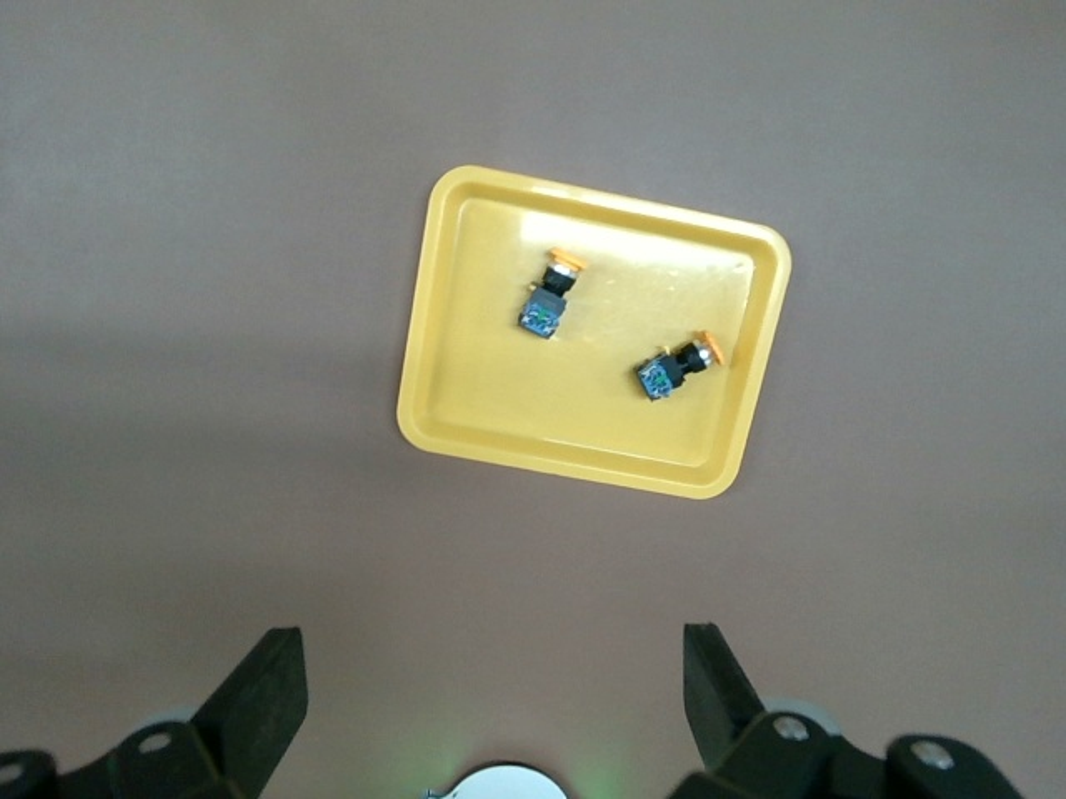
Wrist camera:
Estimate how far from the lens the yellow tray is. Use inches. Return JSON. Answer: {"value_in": 25.1}
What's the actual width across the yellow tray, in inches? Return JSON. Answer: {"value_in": 13.4}
